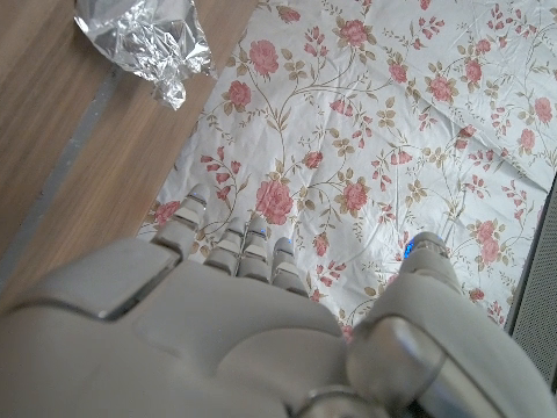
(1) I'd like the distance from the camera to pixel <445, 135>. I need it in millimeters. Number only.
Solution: 628
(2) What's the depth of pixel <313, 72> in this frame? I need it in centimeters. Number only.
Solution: 56.3
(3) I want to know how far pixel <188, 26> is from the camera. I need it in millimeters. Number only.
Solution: 260
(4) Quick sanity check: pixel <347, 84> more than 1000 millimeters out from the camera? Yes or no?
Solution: no
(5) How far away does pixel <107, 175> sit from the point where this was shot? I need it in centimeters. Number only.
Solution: 28.0
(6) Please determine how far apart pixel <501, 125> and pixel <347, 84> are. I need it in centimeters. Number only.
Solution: 42.2
